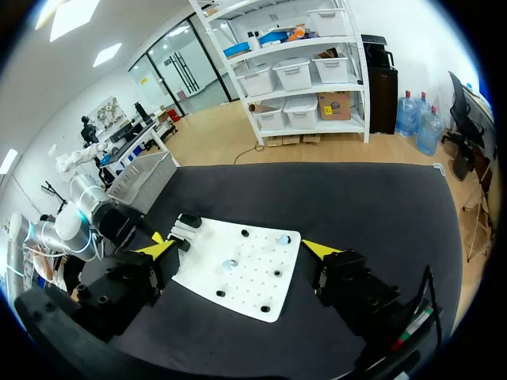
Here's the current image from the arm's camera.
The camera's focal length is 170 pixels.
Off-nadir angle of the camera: 45 deg
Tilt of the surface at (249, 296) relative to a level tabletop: 1 deg
